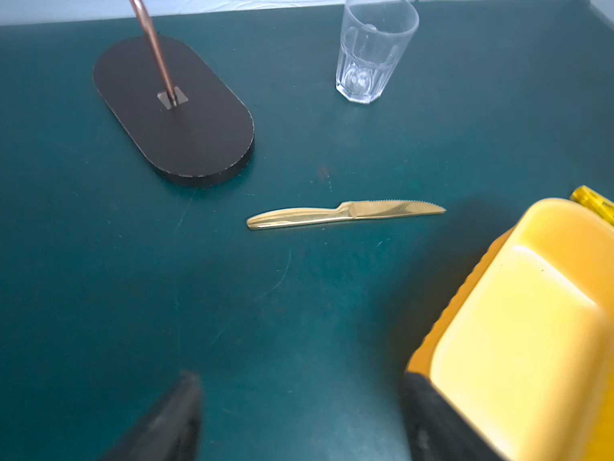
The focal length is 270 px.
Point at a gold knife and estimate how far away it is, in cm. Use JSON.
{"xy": [369, 209], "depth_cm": 29.4}
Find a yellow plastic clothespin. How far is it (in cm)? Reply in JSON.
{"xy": [583, 192], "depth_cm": 32.8}
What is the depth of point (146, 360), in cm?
21.3
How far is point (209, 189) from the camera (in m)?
0.280
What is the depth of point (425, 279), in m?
0.271
